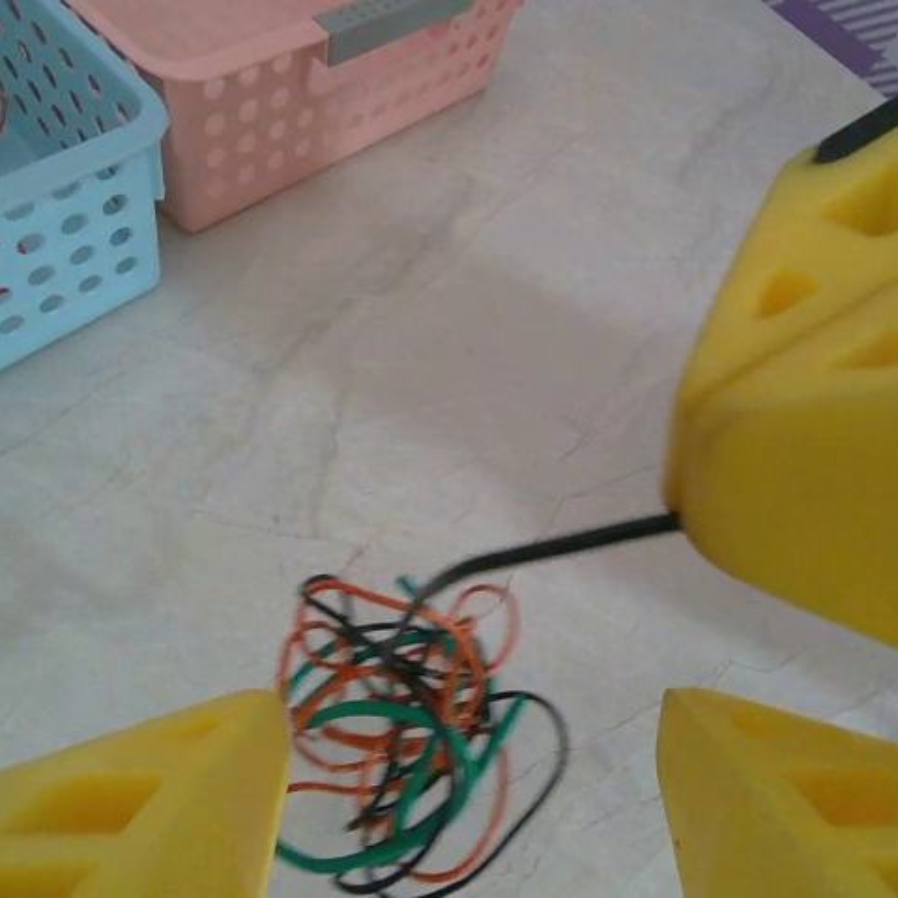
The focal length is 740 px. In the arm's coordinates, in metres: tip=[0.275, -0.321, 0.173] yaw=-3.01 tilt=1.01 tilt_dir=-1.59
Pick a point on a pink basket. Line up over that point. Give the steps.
Pink basket: pixel (275, 88)
Where the gripper would land: (351, 822)
Error right in the image: about -0.053 m
Error up in the image: about 0.232 m
Image right, in the arm's axes = (cos(yaw), sin(yaw)) = (cos(-3.01), sin(-3.01)) = (-0.991, -0.131)
Image up, in the arm's axes = (-sin(yaw), cos(yaw)) = (0.131, -0.991)
Move = error right * image right + error up * image up = -0.053 * (-0.991, -0.131) + 0.232 * (0.131, -0.991) = (0.083, -0.223) m
New position = tip + move = (0.275, -0.321) + (0.083, -0.223) = (0.358, -0.544) m
Length of the move = sqrt(0.083^2 + (-0.223)^2) = 0.238 m
Lined up already (within 0.02 m)? 0.238 >= 0.02, so no
